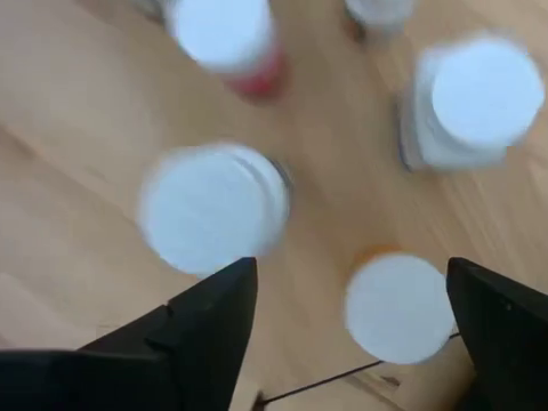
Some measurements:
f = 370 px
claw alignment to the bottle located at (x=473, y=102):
Right 4.3 cm, then up 4.5 cm.
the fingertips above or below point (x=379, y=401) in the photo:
Above.
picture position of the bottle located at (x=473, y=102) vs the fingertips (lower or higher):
Higher.
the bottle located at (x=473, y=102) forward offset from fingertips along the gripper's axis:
4.1 cm.
